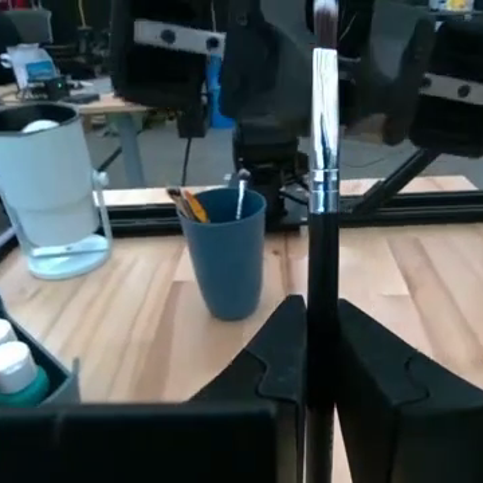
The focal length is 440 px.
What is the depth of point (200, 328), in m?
0.455
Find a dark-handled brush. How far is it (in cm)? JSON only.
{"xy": [319, 201], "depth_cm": 9.3}
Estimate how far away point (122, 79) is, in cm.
20.5
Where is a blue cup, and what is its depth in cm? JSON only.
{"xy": [226, 255], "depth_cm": 40.7}
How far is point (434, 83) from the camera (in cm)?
21.1
